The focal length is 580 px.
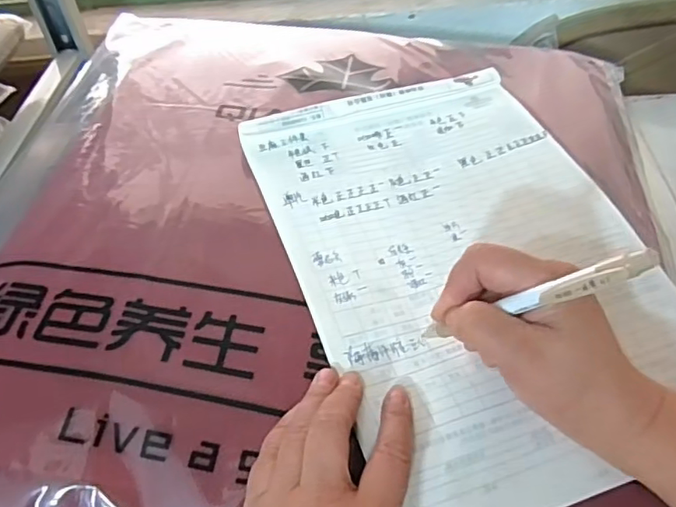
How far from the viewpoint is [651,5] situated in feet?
2.549

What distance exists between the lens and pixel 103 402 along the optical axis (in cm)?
28.8

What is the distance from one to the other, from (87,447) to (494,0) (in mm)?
771

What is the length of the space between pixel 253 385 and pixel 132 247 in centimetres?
12.3

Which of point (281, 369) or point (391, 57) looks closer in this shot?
point (281, 369)

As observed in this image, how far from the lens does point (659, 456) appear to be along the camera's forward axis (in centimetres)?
25.8

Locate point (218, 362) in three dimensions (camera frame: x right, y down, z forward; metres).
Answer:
(-0.065, 0.059, 0.309)

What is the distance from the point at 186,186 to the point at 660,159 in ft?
1.952

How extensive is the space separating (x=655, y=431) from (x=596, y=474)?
49 millimetres

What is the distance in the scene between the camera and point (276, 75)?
0.493m

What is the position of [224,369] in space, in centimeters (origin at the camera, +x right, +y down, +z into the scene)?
(-6.1, 6.2, 30.7)

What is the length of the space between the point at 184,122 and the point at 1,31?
441 millimetres

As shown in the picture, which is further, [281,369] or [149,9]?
[149,9]

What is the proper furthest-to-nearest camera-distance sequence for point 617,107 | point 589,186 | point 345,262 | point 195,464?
point 617,107 → point 589,186 → point 345,262 → point 195,464

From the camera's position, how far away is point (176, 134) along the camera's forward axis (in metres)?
0.432

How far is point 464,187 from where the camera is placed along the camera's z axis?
400 millimetres

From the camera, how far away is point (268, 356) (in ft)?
1.029

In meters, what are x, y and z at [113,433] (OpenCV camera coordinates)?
(-0.112, 0.090, 0.282)

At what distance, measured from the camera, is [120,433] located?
282 mm

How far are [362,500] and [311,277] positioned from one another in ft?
0.448

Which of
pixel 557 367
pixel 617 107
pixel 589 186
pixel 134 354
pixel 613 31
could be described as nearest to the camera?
pixel 557 367

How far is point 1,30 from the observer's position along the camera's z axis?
0.706 metres

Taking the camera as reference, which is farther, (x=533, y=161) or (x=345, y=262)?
(x=533, y=161)
